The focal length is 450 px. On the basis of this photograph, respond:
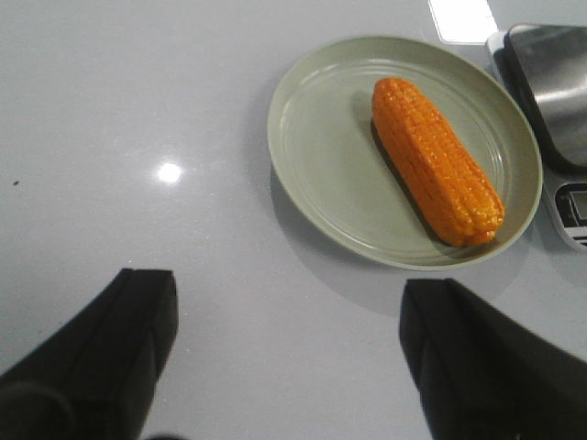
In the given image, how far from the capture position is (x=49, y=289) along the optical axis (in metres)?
0.27

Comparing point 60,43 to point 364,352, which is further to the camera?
point 60,43

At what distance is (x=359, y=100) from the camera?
358mm

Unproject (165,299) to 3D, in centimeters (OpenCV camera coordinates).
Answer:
(-2.8, 2.2, 9.9)

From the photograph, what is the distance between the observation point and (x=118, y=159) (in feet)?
1.05

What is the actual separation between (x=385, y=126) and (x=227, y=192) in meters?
0.12

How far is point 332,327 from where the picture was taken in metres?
0.28

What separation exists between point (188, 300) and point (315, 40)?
9.75 inches

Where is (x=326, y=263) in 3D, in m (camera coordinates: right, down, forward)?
(0.021, 0.043, 0.301)

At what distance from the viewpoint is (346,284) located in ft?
0.97

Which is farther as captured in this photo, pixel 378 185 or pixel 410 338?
pixel 378 185

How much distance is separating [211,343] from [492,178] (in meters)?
0.23

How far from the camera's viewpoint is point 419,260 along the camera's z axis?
11.41 inches

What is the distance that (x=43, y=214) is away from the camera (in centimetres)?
29.4

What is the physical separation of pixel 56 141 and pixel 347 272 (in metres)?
0.22

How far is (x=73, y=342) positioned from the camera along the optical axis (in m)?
0.08

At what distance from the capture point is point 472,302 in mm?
93

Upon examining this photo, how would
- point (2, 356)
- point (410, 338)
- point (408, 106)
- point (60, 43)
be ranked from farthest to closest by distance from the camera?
point (60, 43) > point (408, 106) > point (2, 356) > point (410, 338)

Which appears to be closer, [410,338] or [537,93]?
[410,338]

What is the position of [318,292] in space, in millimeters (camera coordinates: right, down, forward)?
(16, 61, 292)

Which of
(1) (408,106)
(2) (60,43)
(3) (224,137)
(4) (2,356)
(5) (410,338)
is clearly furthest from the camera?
(2) (60,43)

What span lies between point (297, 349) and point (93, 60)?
0.27m

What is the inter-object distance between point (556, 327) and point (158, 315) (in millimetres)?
297
